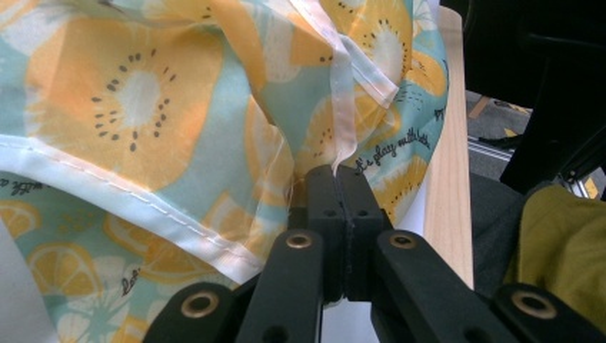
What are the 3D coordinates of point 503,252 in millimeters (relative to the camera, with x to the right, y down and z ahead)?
(184, 74, 283)

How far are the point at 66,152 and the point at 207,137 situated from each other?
0.04 meters

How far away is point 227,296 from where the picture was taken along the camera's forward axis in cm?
5.9

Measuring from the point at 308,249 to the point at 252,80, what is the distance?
69 millimetres

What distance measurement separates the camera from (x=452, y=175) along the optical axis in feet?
0.71

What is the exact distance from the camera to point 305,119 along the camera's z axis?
0.337 ft

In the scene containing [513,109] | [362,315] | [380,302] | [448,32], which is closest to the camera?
[380,302]

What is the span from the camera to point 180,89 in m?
0.10

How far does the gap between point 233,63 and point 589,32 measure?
1.326 ft

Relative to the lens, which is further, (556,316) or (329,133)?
(329,133)

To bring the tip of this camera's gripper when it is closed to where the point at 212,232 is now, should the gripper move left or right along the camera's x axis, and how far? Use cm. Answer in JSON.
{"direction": "left", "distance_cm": 3.6}

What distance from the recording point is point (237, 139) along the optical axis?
0.302 ft

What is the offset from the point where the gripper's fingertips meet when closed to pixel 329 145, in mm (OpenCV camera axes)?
(0, -17, 0)

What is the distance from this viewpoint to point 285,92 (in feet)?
0.38

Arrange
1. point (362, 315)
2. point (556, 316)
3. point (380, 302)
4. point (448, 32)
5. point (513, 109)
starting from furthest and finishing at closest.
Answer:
1. point (513, 109)
2. point (448, 32)
3. point (362, 315)
4. point (380, 302)
5. point (556, 316)

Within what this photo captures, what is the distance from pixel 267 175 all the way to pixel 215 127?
25 millimetres

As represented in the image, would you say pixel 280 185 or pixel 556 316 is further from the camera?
pixel 280 185

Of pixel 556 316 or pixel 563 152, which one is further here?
pixel 563 152

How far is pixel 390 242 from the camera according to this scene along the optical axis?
0.07 m

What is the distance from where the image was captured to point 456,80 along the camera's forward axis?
30.1 centimetres

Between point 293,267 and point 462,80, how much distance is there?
1.008 feet

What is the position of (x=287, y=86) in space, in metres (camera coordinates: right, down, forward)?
(-0.006, -0.032, 0.117)

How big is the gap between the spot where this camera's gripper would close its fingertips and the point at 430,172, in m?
0.13

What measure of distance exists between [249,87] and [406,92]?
8.2 cm

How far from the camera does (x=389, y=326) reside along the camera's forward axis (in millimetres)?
71

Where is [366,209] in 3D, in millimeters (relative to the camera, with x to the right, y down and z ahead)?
(17, 10, 82)

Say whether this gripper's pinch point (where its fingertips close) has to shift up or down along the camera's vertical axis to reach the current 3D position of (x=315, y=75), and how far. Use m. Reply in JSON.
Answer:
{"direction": "up", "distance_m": 0.040}
